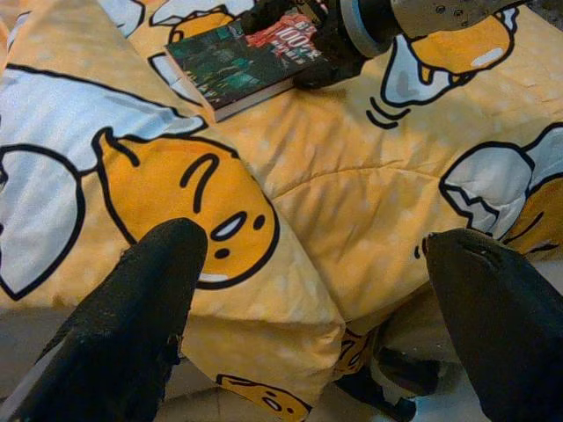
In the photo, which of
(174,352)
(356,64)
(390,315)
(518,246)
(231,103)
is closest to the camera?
(174,352)

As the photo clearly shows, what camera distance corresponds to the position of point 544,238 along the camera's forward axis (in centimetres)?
42.5

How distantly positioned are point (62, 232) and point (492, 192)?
0.395 meters

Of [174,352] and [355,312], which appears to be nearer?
[174,352]

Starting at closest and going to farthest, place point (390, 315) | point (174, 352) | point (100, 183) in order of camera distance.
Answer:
point (174, 352)
point (100, 183)
point (390, 315)

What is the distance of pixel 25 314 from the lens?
29.4cm

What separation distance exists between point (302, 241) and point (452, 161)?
0.171 m

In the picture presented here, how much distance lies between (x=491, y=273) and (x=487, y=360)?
18mm

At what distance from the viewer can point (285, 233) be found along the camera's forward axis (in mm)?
294

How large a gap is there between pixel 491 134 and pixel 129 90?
352 mm

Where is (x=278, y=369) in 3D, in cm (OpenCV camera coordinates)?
(-0.5, 14.7, 33.5)

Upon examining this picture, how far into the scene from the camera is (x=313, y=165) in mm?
335

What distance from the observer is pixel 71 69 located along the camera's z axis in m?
0.314

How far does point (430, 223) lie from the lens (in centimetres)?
35.5

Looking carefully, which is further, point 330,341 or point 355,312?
point 355,312

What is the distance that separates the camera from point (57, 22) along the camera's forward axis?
349 millimetres

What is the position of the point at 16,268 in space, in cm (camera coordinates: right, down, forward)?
(-21.1, 4.4, 28.1)

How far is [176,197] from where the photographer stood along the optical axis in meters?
0.274

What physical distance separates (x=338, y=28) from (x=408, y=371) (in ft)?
1.390

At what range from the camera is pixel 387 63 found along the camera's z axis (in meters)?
0.388

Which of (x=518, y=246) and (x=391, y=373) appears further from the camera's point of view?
(x=391, y=373)

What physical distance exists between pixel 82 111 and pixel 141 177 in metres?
0.081

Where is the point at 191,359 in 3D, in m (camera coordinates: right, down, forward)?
(-0.091, 0.145, 0.354)
